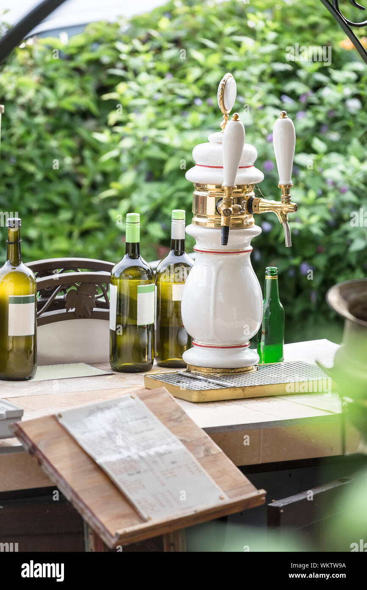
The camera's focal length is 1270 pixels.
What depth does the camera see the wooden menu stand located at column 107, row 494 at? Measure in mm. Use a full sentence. Measured from the camera, the wooden menu stand located at column 107, row 494 is 2262 millimeters away.
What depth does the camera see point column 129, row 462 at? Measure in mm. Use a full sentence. Measured from the camera, point column 129, row 462 is 2319 millimeters away.
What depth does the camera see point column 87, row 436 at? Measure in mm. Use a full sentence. Measured from the camera, point column 87, row 436 is 2343 millimeters away.
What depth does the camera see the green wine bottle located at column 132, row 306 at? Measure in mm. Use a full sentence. Measured from the camera, the green wine bottle located at column 132, row 306 is 2824 millimeters away.
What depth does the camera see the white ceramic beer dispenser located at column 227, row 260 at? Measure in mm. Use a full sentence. Measured from the camera, the white ceramic beer dispenser located at column 227, row 260 is 2790 millimeters away.
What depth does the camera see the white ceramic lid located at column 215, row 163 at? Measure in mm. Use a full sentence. Measured from the camera, the white ceramic lid located at column 215, row 163 is 2770 millimeters away.
